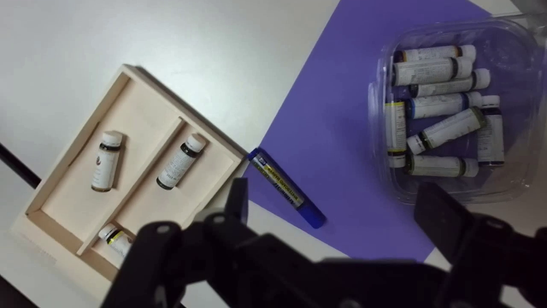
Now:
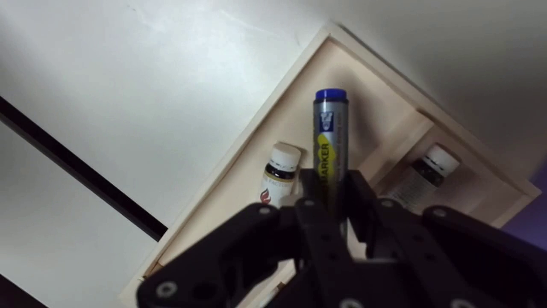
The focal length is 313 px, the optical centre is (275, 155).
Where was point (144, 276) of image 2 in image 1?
[26, 213]
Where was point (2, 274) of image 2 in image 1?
out of view
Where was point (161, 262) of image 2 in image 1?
[43, 209]
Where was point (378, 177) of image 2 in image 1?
[162, 152]
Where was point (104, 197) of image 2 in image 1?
[9, 164]
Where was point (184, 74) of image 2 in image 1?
[61, 89]
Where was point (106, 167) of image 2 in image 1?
[12, 144]
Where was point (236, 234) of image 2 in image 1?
on the gripper
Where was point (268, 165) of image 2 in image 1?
[101, 143]
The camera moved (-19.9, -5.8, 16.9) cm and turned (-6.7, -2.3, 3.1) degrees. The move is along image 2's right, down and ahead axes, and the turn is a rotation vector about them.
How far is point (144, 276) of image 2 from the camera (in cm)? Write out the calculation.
Same point in image 1: (26, 213)
Lens distortion: small
Corrected for the turn = (26, 213) rotated by (6.7, 2.3, -3.1) degrees = (52, 187)
Disparity in x = 52 - 144 = -92 px
Pixels from centre = 52 - 275 = -223 px
Depth = (focal length × move right - pixels from centre × move ahead) / disparity = (313 × (-19.9) - (-223) × 16.9) / (-92) = (-6228.7 - (-3768.7)) / (-92) = -2460 / (-92) = 26.7 cm
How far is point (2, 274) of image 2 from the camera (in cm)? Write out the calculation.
Same point in image 1: out of view, so can't triangulate
Depth by eye ≈ 32.8 cm
